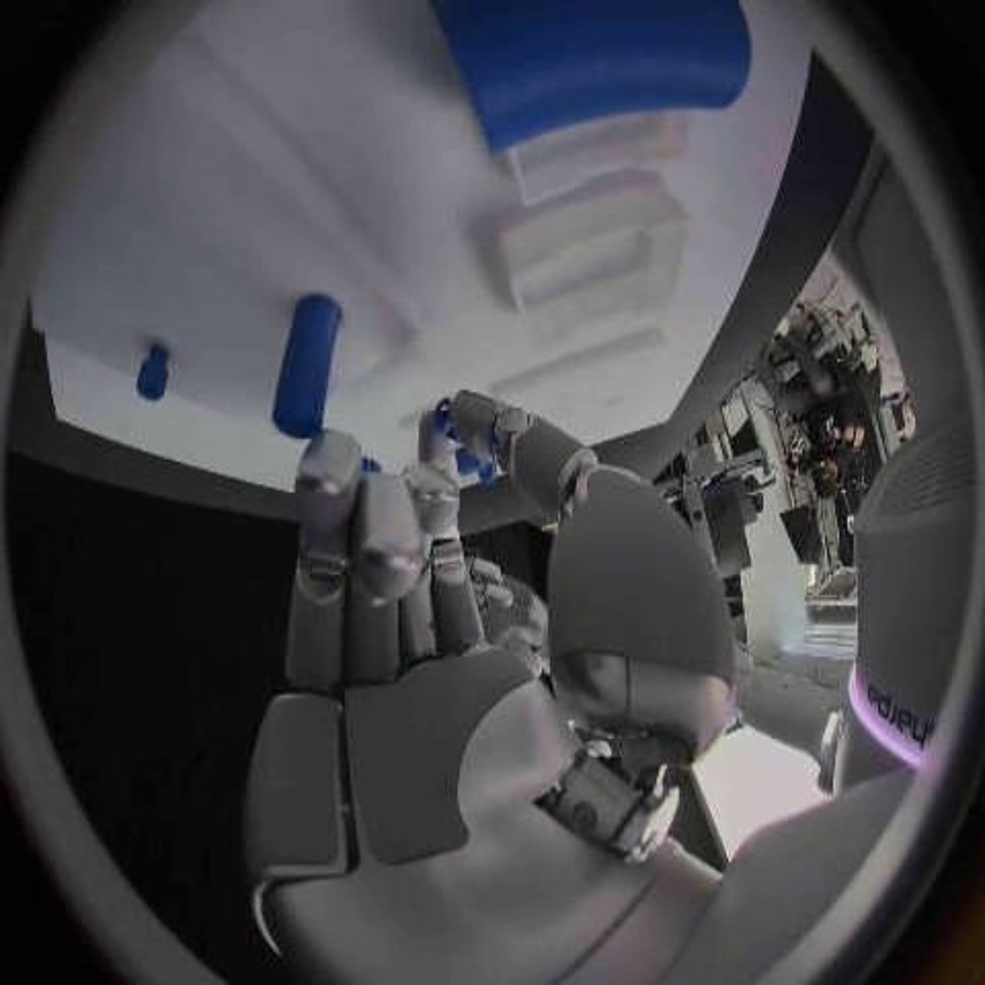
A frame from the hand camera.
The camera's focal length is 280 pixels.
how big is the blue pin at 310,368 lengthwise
4.0 cm.
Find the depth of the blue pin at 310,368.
6.9 cm.
